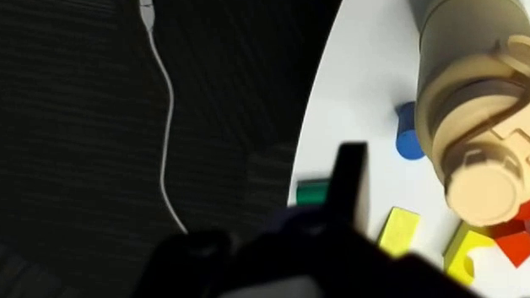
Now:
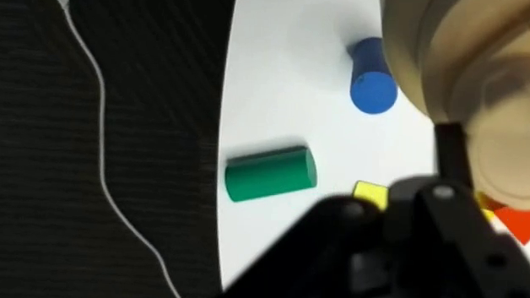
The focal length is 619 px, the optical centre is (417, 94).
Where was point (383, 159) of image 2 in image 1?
[413, 192]
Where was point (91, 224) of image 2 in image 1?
[147, 219]
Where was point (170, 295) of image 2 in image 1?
hidden
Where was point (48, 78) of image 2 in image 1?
[127, 88]
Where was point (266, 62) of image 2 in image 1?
[334, 113]
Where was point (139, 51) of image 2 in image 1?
[207, 72]
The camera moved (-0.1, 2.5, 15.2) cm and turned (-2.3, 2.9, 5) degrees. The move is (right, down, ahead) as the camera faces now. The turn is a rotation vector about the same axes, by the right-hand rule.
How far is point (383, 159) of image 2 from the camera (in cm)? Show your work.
In image 1: (413, 192)
Lens distortion: small
Without the rotation = (413, 192) rotated by (2.3, -2.9, -5) degrees = (389, 168)
Shift in y = 168 - 159 = 9 px, too small to triangulate
Estimated depth ≈ 48.0 cm
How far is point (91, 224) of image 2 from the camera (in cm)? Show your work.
In image 1: (147, 219)
Lens distortion: small
Without the rotation = (147, 219) rotated by (2.3, -2.9, -5) degrees = (122, 221)
Shift in x = 122 - 91 = 31 px
Pixels from centre = 122 - 417 = -295 px
Depth = (focal length × move right - pixels from centre × move ahead) / shift = (619 × (-0.1) - (-295) × 15.2) / 31 = (-61.9 - (-4484)) / 31 = 4422.1 / 31 = 142.6 cm
